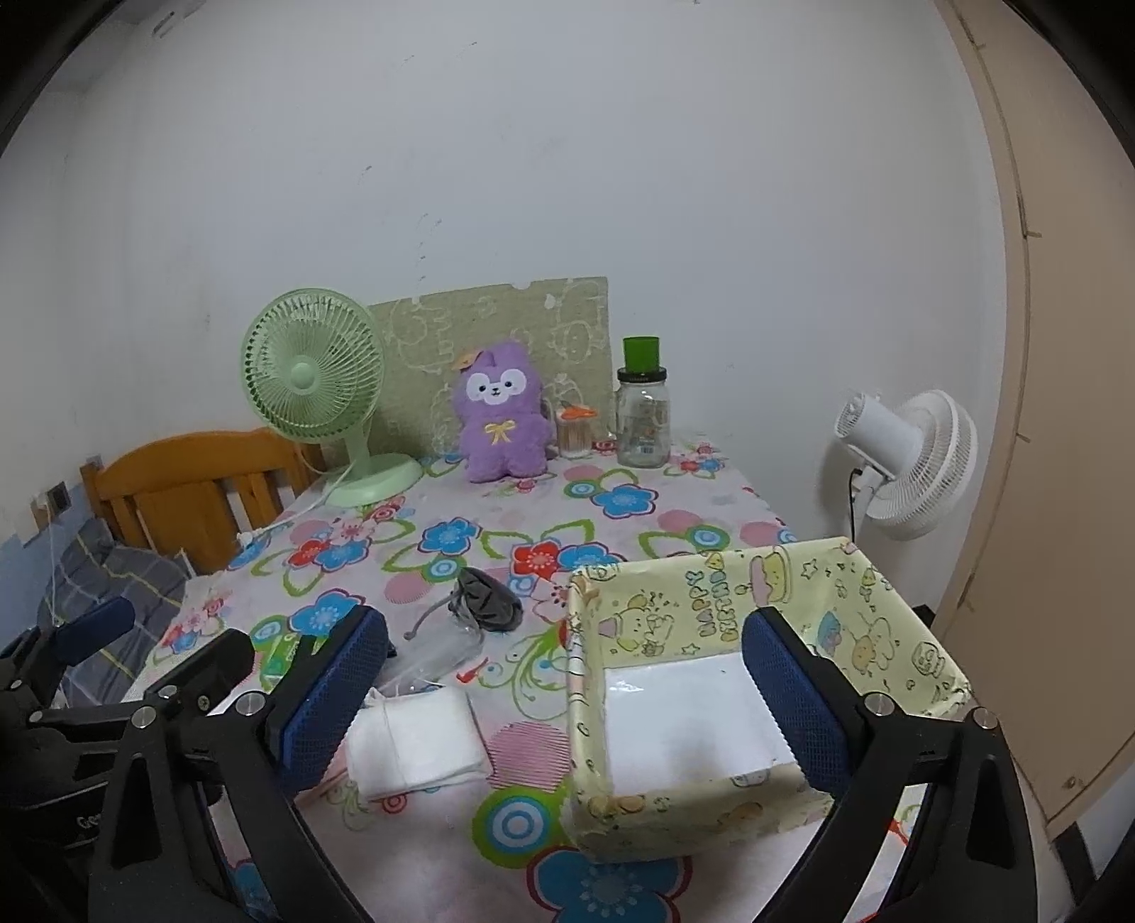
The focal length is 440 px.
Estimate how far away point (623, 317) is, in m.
0.688
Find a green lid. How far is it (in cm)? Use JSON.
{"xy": [640, 351], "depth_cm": 58.0}
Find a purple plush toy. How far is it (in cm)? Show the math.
Position in the image: (506, 434)
Opposite edges: (458, 417), (540, 406)
Span in pixels = sqrt((540 - 458)^2 + (417 - 406)^2) = 83 px
True span ≈ 12.5 cm
Depth = focal length * true span / span in pixels = 440 * 12.5 / 83 = 66.3 cm
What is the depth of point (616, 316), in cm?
68.7
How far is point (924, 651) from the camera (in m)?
0.162
